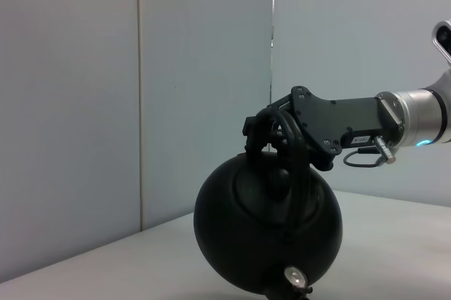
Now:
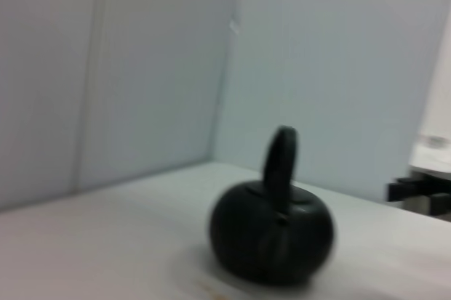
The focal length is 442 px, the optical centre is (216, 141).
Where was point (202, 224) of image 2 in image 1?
hidden
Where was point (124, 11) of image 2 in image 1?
[177, 58]
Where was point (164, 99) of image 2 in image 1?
[224, 134]
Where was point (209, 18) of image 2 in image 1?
[258, 50]
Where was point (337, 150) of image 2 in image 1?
[410, 161]
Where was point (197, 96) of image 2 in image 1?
hidden
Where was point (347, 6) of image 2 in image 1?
[396, 15]
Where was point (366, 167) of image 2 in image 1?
[445, 175]
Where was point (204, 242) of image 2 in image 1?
hidden
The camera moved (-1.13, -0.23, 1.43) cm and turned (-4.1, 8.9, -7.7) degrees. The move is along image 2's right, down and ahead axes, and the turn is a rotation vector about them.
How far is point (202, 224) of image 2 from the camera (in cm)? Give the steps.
In image 1: hidden, so can't triangulate
Depth by eye ≈ 55.7 cm
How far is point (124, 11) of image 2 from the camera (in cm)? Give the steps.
In image 1: (177, 58)
Lens distortion: small
With the camera's turn undone = (177, 58) rotated by (4.1, -8.9, 7.7) degrees = (119, 13)
Parallax in x = 119 - 124 = -5 px, too small to triangulate
Depth by eye ≈ 63.7 cm
